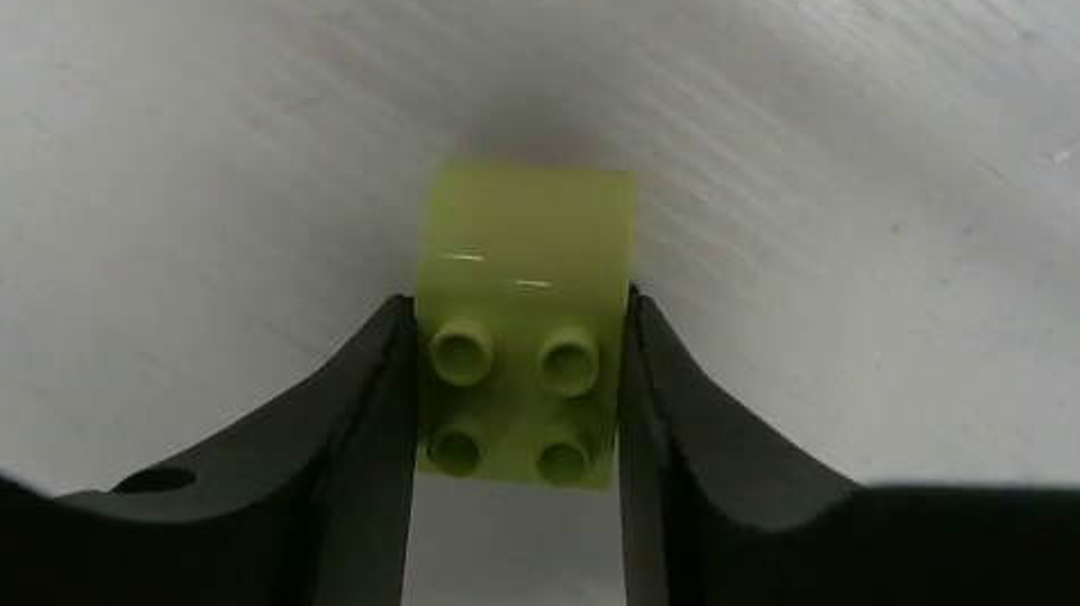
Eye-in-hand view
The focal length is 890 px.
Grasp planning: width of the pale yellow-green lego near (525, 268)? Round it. 1 inch wide.
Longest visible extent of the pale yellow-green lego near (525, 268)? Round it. Somewhere around 2 inches.
